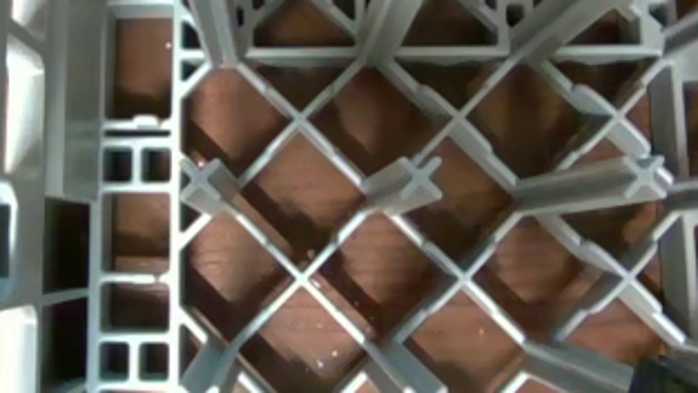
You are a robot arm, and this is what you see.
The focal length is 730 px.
Work out how far point (293, 293) is from the camera's viewpoint. Measure in centimeters. Roughly is fine. Digits only.
25
Calculate the distance from point (210, 132) to point (117, 327). Measure in centimeters. Roughly is fine. Digits only.
8
does point (125, 226) exceed 60 cm in distance from the camera
Write 1 for yes and 0 for no.
0
Measure the straight-line distance from point (125, 226) to point (293, 293). Measure in centimeters. Roughly is fine. Digits only.
7
How far away from the viewer does point (210, 132) sit? Measure in centimeters. Roughly is fine. Digits only.
26
Tell me the distance between point (643, 257) and point (493, 224). Measure in centimeters. Roughly is fine. Digits only.
5
